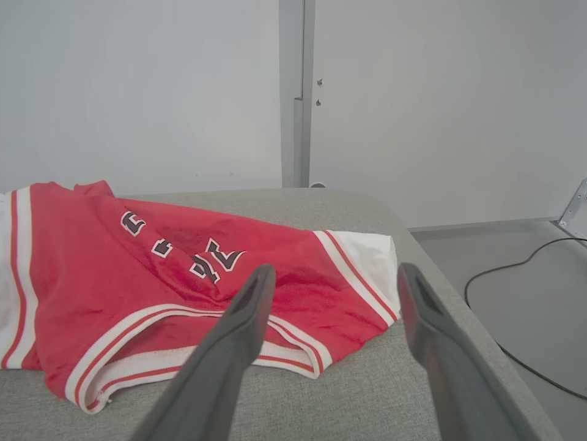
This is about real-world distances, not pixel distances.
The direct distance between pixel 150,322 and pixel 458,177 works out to 93 cm.
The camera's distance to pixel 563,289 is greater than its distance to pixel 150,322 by 58 cm.
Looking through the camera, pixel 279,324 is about 26 cm away.
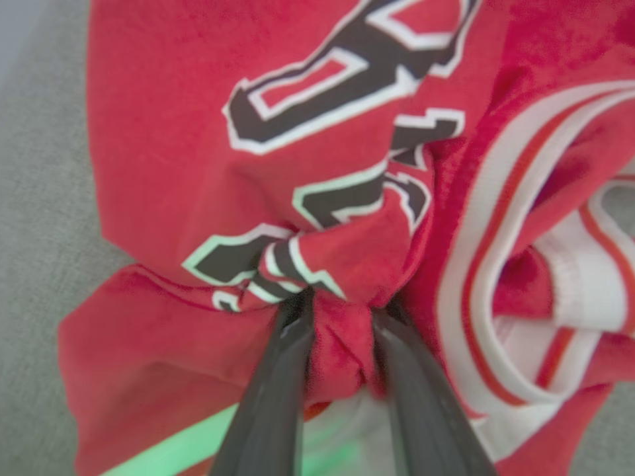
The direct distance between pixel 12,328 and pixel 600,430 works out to 22 cm.
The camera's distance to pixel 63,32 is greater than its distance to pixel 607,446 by 6 cm.
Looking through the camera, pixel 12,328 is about 13 cm away.
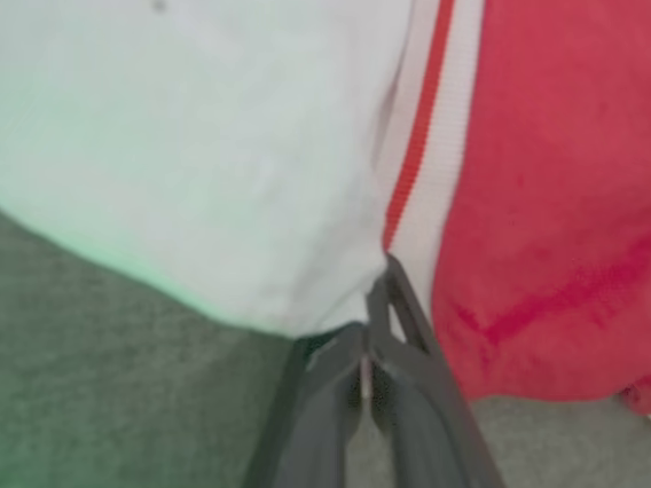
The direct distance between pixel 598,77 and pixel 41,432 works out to 13 cm.
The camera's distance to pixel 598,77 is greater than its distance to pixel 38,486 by 5 cm.
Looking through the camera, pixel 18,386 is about 8 cm away.
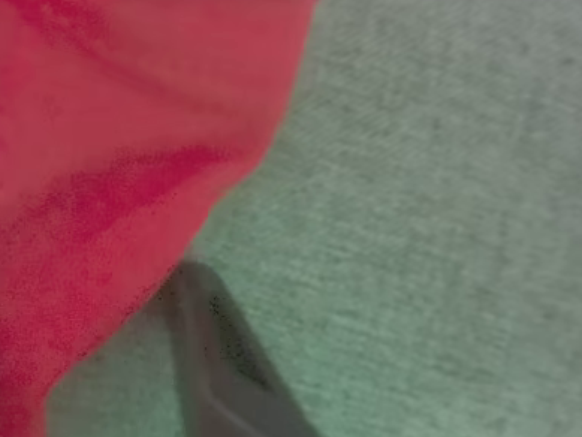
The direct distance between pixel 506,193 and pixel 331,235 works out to 3 cm.
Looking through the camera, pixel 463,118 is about 14 cm away.
